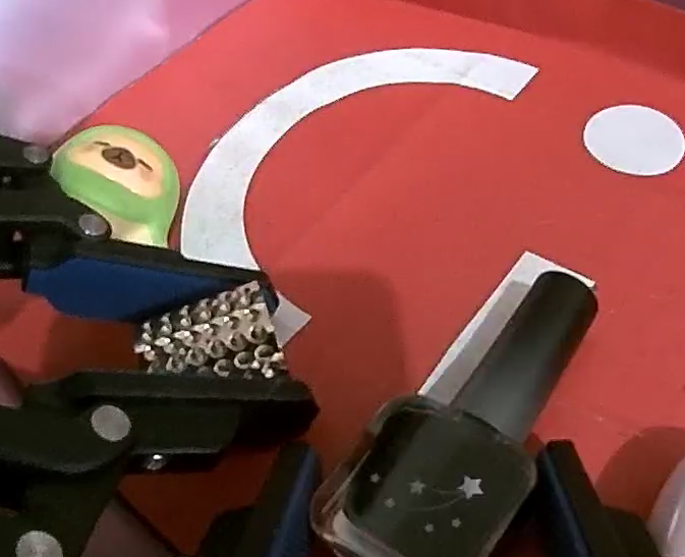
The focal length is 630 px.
For this image, determine the depth of the spot at pixel (x=487, y=203).
=> 171 mm
Okay, the spot at pixel (x=135, y=39) versus the spot at pixel (x=575, y=233): which one's closer to the camera?
=> the spot at pixel (x=575, y=233)
What's the 3D distance the spot at pixel (x=575, y=233) to the spot at pixel (x=645, y=108)?
=> 60 mm
What distance is there between the spot at pixel (x=372, y=77) and the spot at pixel (x=487, y=203)?
=> 72 mm
